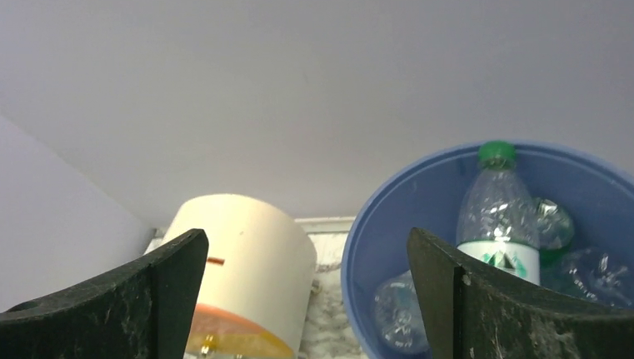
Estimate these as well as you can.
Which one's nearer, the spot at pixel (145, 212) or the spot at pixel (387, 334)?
The spot at pixel (387, 334) is in front.

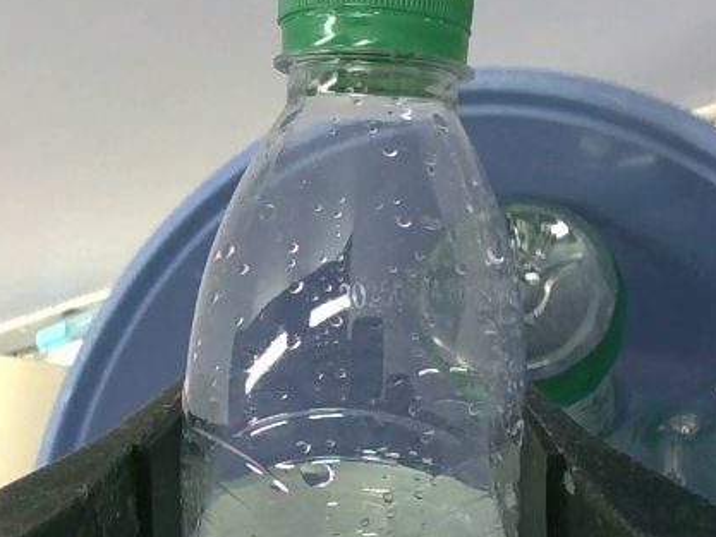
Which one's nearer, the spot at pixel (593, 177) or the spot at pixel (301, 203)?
The spot at pixel (301, 203) is in front.

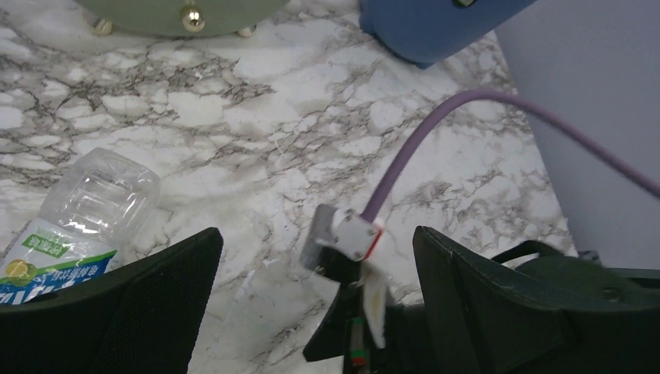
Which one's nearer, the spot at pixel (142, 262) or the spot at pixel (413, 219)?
The spot at pixel (142, 262) is in front.

